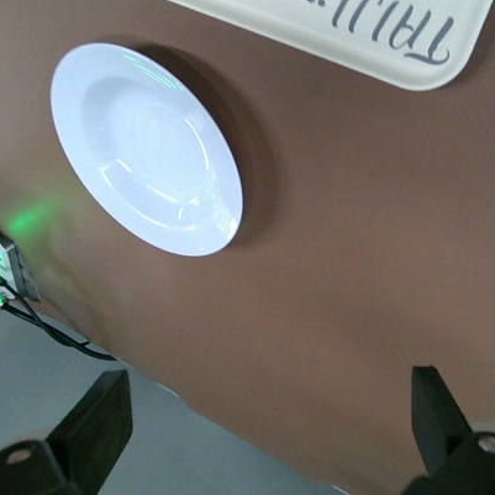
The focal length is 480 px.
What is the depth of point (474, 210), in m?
0.348
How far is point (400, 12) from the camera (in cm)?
29.3
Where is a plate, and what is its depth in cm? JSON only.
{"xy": [146, 148], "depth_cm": 47.1}
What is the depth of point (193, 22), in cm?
37.3
